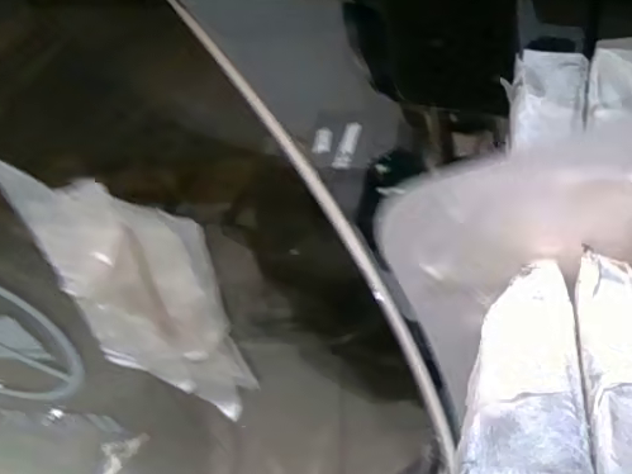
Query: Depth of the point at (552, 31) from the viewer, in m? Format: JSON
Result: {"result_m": 0.140}
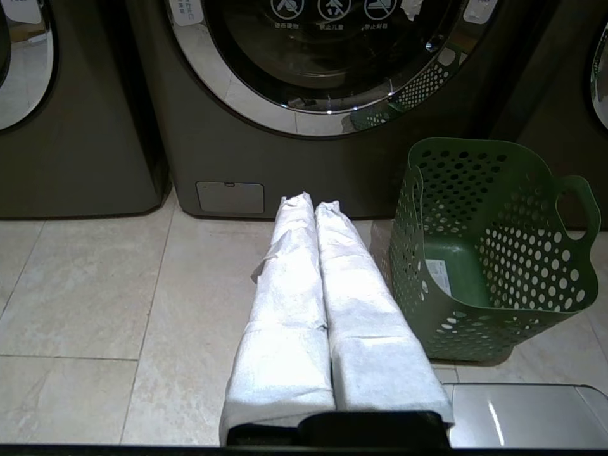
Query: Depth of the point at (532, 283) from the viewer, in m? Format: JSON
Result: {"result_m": 0.819}
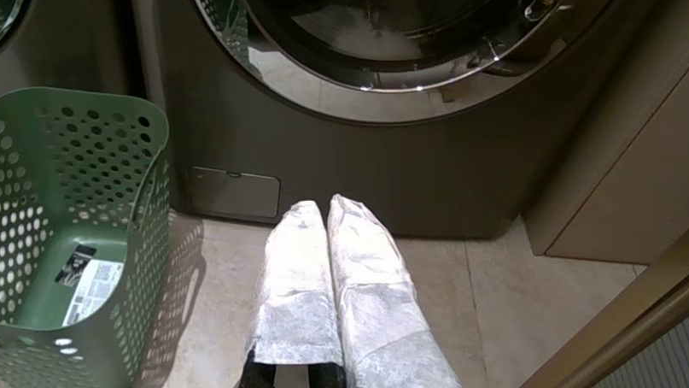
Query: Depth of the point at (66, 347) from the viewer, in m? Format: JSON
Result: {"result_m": 0.582}
